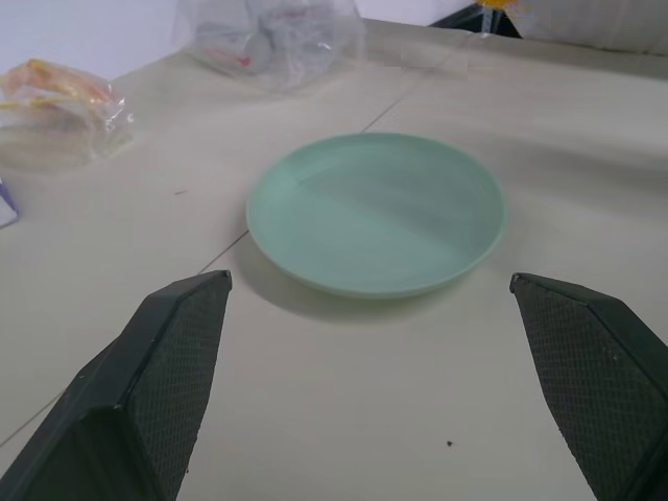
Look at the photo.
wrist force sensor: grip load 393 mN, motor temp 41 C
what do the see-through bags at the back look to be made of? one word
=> Plastic
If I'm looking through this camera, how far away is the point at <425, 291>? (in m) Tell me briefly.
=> About 0.254 m.
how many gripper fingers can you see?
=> Two
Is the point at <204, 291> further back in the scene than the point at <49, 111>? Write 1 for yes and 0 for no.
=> 0
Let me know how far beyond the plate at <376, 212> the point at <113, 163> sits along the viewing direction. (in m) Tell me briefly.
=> by 0.094 m
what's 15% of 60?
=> It's 9
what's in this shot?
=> A round pale green plate sits on a light-coloured tabletop between two dark gripper fingers, with some clear plastic bags behind it.
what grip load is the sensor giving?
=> The grip load is 393 mN.
